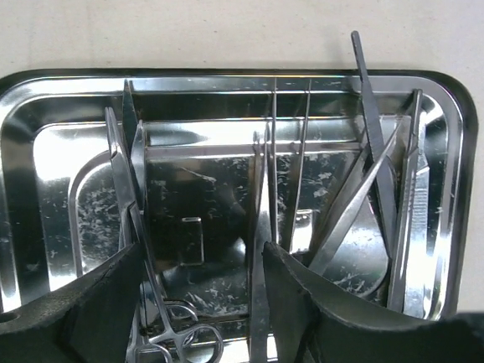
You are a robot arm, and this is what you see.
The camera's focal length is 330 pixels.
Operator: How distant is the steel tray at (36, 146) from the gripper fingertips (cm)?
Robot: about 8.8 cm
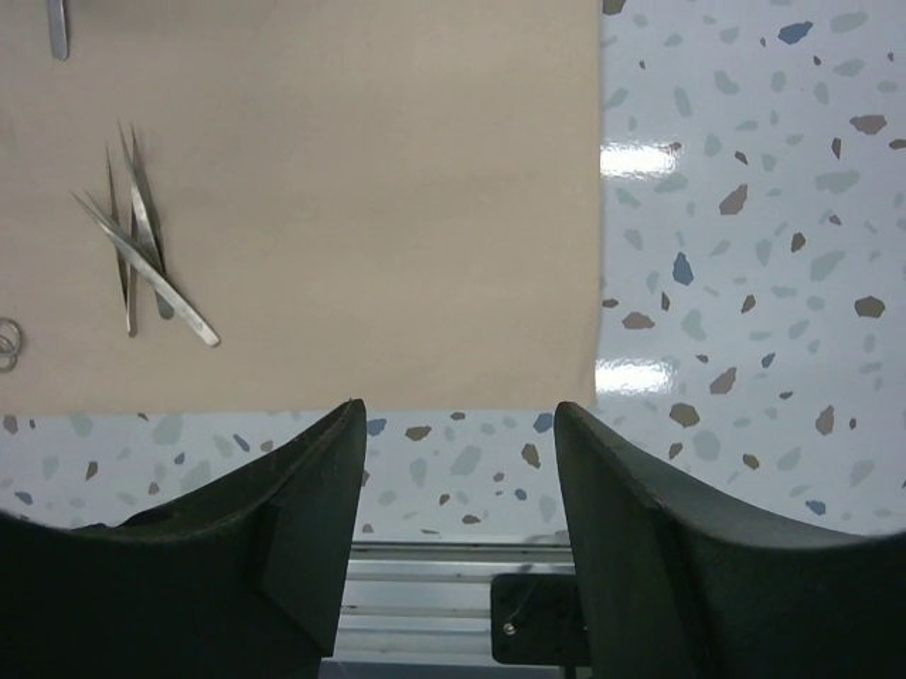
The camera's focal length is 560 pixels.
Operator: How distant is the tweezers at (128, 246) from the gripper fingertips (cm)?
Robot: about 32.6 cm
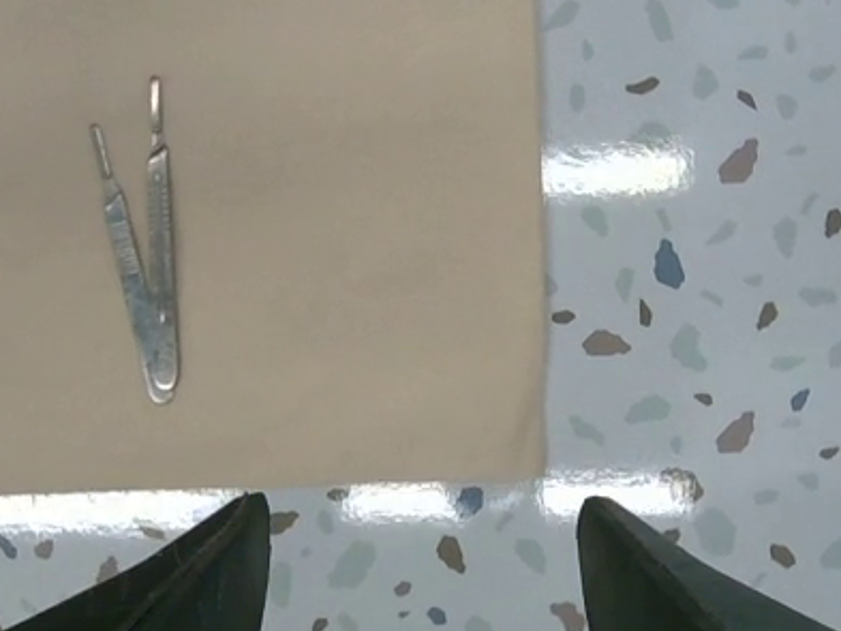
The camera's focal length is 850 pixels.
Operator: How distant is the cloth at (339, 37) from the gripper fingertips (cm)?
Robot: about 28.2 cm
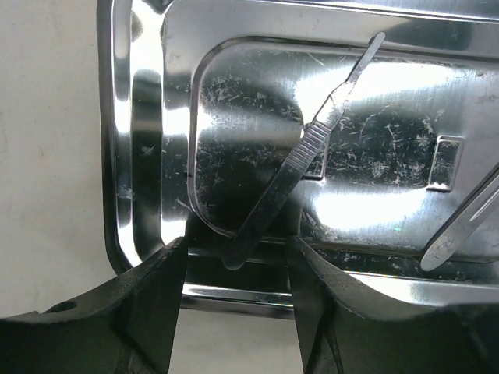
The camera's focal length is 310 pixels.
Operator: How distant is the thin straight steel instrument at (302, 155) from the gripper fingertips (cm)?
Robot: about 5.1 cm
